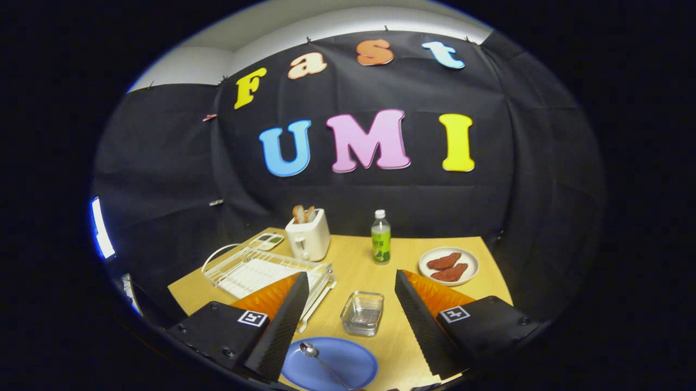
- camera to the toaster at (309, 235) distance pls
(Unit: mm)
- 575 millimeters
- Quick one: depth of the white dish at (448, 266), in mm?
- 459 millimeters
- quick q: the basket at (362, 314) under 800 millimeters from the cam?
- Yep
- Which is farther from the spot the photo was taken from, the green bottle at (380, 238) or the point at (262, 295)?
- The green bottle at (380, 238)
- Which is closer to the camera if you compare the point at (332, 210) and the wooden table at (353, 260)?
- The wooden table at (353, 260)
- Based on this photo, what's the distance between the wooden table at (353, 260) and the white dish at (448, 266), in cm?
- 32.5 centimeters
